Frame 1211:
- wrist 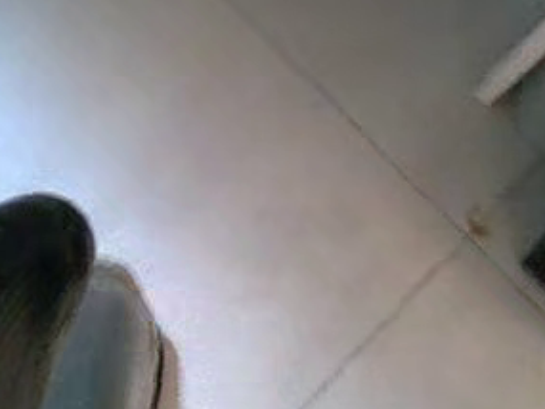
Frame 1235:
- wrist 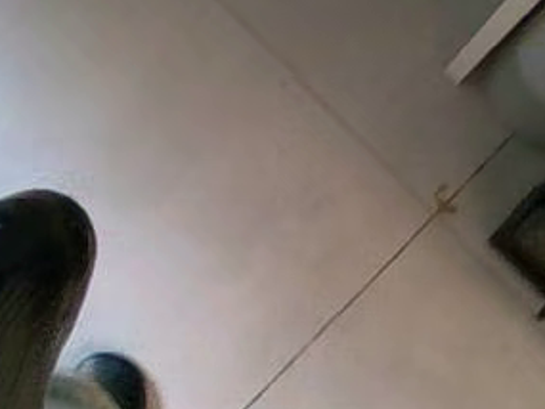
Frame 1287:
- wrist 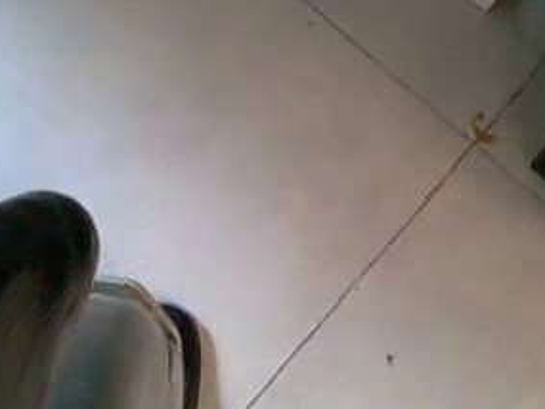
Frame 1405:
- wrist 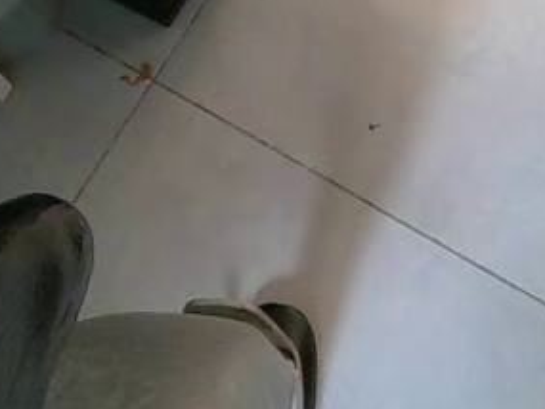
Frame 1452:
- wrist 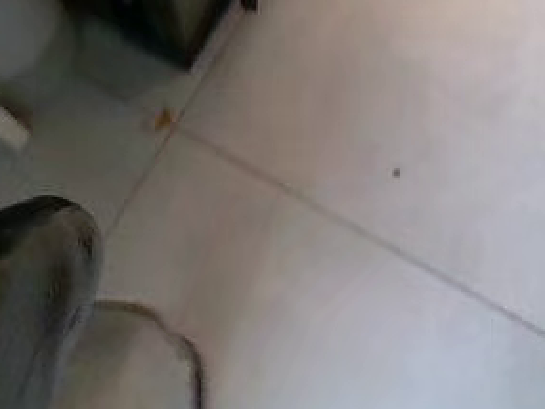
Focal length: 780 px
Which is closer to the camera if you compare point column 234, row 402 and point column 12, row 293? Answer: Point column 12, row 293.
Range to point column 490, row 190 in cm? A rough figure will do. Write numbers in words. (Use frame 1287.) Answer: Seventy-one centimetres.
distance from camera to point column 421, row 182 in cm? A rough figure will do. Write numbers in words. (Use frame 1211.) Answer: Seventy-two centimetres.
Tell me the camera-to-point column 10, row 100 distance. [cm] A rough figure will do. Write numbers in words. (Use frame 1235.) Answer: Sixty-eight centimetres.
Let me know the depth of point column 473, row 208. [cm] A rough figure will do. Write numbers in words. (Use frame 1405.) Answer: Sixty-eight centimetres.
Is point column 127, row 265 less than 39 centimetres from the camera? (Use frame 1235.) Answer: No.
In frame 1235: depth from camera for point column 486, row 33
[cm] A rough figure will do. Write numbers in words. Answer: Sixty-five centimetres.
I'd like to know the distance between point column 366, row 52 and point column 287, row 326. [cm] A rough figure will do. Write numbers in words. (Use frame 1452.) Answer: Twenty-six centimetres.
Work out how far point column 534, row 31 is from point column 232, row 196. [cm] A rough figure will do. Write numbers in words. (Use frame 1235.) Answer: Twenty-nine centimetres.
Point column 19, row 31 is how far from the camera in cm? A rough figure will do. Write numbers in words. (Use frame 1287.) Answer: Sixty-nine centimetres.
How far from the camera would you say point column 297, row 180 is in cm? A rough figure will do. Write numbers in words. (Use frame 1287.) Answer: Sixty-nine centimetres.
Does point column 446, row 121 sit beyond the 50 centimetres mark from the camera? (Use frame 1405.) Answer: Yes.
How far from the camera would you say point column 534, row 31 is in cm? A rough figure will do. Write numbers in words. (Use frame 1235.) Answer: Sixty-one centimetres.
